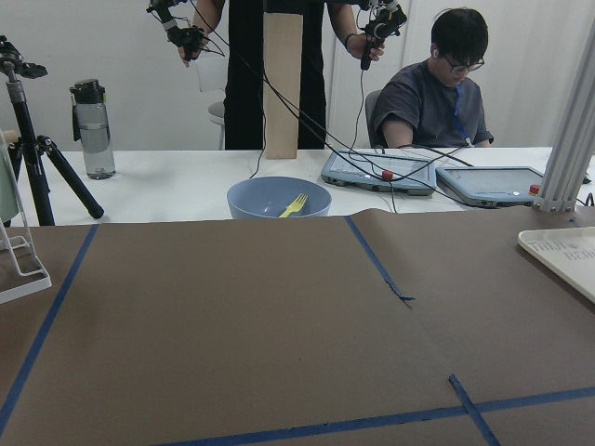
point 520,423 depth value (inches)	14.9
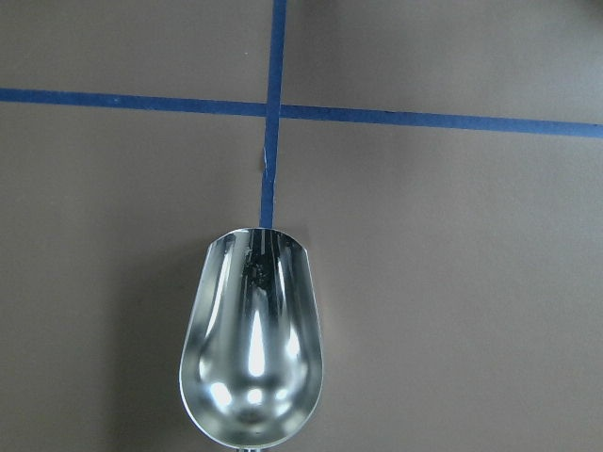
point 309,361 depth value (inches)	12.2
